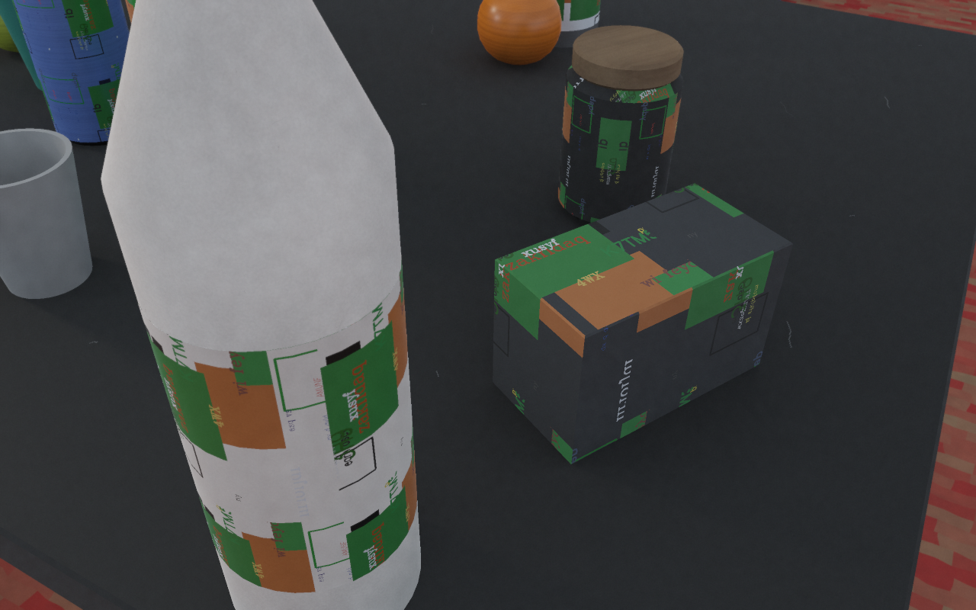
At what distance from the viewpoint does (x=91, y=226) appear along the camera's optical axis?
535mm

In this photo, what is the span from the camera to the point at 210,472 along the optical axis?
26.1cm

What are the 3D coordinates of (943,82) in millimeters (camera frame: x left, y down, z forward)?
(-380, -185, 714)

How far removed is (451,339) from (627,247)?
115 mm

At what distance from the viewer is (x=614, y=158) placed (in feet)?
1.645

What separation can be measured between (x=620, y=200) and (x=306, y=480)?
316mm

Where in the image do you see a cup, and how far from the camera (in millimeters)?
[40, 215], 445 millimeters

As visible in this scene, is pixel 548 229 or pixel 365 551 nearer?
pixel 365 551

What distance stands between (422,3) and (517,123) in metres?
0.271

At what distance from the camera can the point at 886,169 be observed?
23.63 inches

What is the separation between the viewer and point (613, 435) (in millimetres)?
395

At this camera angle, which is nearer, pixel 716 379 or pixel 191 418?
pixel 191 418

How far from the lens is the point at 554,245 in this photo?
0.389m

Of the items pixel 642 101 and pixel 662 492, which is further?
pixel 642 101

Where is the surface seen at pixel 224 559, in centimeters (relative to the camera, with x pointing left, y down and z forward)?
(9.2, 8.9, 29.8)

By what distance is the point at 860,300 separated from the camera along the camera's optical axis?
19.08 inches

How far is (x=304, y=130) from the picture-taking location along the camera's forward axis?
20.0 cm

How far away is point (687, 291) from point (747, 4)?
0.599 metres
